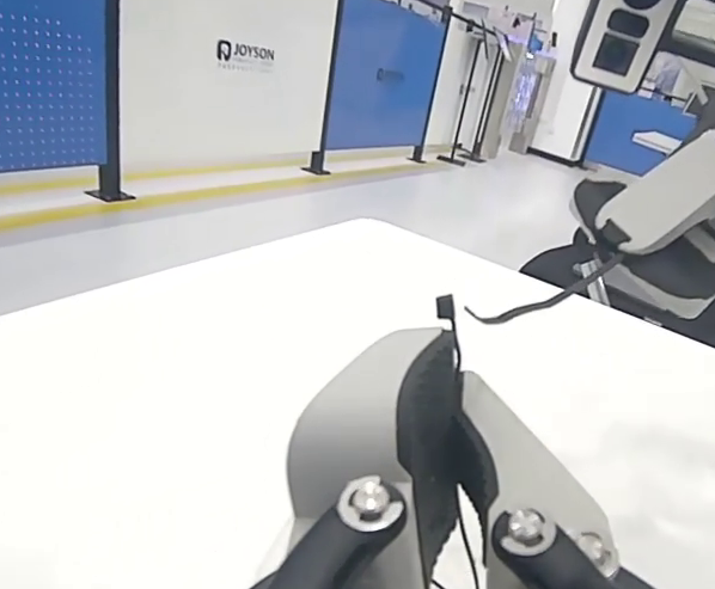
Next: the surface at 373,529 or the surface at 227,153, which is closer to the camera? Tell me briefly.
the surface at 373,529
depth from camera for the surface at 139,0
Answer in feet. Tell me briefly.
The depth is 7.8 ft.
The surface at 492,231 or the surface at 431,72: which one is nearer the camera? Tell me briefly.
The surface at 492,231 is the nearer one.
